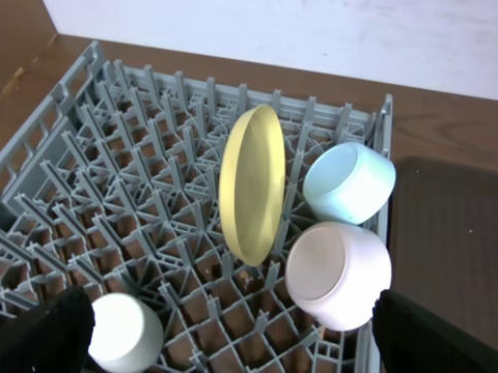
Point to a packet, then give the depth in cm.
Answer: There isn't a packet in this view.
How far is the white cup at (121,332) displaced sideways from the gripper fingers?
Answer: About 9.8 centimeters to the left.
